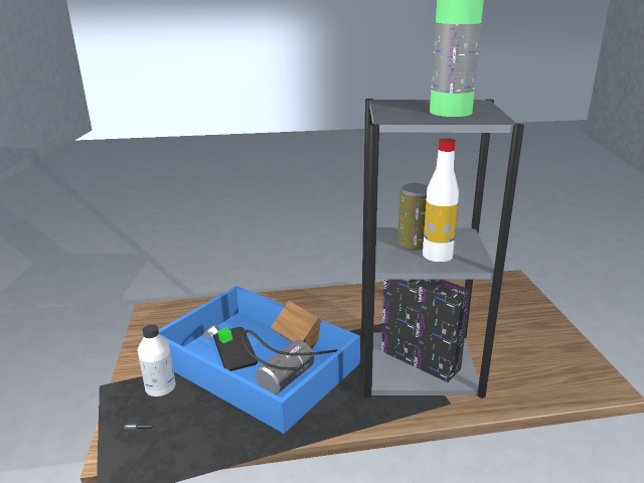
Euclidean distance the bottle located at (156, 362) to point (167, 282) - 175.7 cm
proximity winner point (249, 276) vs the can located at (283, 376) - the can located at (283, 376)
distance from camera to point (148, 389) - 116.3 cm
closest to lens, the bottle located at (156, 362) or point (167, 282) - the bottle located at (156, 362)
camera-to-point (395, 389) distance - 114.2 cm
